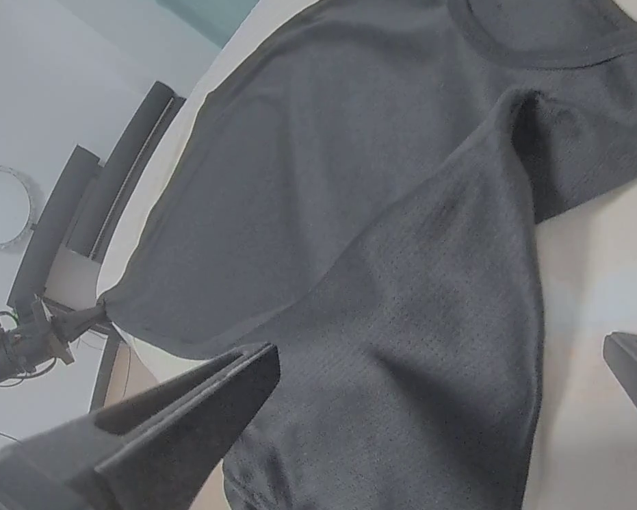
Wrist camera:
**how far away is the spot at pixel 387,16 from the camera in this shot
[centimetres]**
22.5 centimetres

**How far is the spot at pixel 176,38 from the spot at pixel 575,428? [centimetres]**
286.3 centimetres

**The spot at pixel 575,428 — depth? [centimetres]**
7.5 centimetres

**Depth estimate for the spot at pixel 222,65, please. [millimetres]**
803 millimetres

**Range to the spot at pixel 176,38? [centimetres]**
223.7 centimetres

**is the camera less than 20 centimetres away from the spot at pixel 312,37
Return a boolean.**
false

